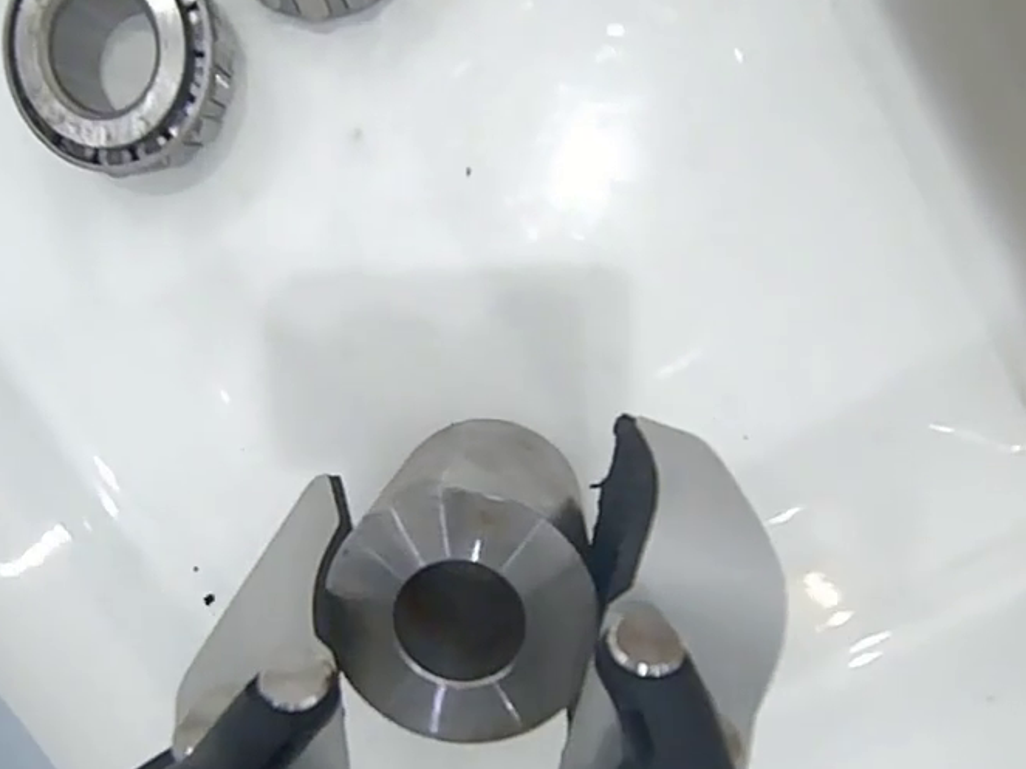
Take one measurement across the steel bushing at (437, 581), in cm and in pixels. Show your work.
Physical size ≈ 3.6 cm
Opposite edges: (322, 581), (590, 581)
Size in the image = 590 − 322 = 268 px
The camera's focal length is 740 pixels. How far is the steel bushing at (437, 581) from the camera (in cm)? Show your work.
Depth = focal length × physical size / size in the image = 740 × 3.6 / 268 = 9.9 cm
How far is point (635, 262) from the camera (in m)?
0.13
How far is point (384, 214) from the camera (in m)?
0.13
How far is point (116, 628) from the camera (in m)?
0.17
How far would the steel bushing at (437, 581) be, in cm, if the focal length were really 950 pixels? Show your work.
Depth = focal length × physical size / size in the image = 950 × 3.6 / 268 = 12.8 cm
